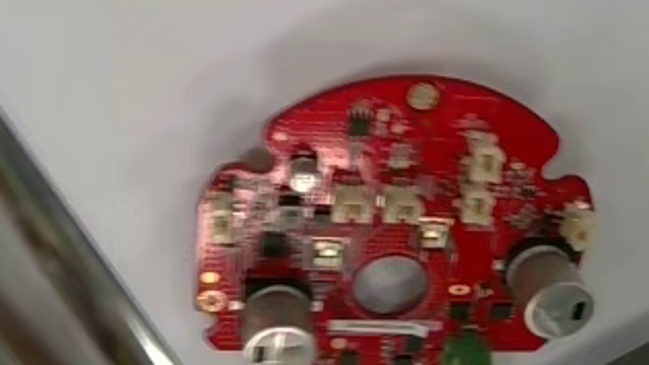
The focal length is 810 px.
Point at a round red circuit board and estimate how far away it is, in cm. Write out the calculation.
Position in the image: (392, 246)
Endpoints: (199, 205), (581, 272)
Span in the image = sqrt((581 - 199)**2 + (272 - 205)**2) = 388 px
Actual span ~ 8.6 cm
Distance from the camera = focal length * actual span / span in the image = 810 * 8.6 / 388 = 18.0 cm
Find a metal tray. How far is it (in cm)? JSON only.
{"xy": [79, 304], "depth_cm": 18.3}
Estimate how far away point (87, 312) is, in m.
0.185
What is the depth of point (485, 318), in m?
0.198
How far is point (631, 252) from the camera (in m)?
0.205
